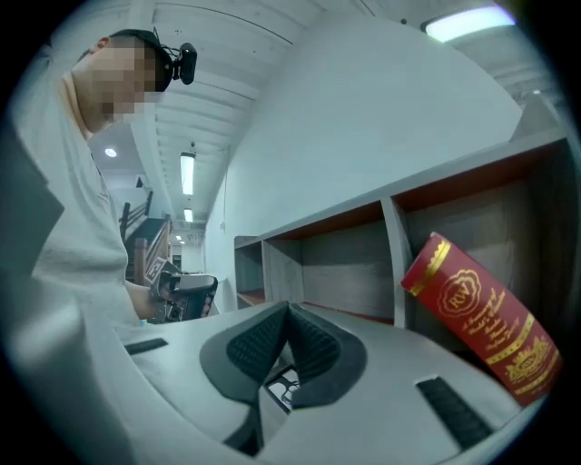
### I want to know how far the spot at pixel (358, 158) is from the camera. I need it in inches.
11.5 inches

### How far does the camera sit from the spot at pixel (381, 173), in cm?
25.0 centimeters

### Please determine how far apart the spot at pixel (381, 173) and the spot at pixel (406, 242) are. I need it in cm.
17.7 centimeters

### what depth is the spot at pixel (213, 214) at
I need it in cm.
233.3 centimeters

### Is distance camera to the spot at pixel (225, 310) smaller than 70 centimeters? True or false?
false

